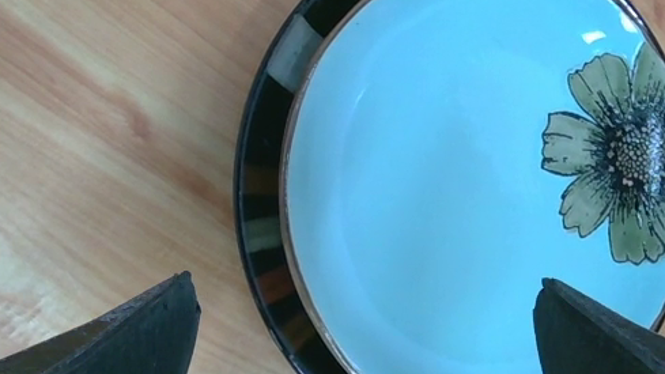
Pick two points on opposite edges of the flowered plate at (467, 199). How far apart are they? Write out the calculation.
Real span ≈ 21.1 cm
Edges: (287, 357), (630, 9)
Span in pixels = sqrt((630 - 287)^2 + (357 - 9)^2) = 489 px
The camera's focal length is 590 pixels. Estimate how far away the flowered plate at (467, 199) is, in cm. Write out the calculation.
Depth = focal length * real span / span in pixels = 590 * 21.1 / 489 = 25.5 cm
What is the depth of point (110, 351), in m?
0.099
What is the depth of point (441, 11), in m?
0.241
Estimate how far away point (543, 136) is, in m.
0.266
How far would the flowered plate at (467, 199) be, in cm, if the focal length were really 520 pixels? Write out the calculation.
Depth = focal length * real span / span in pixels = 520 * 21.1 / 489 = 22.4 cm
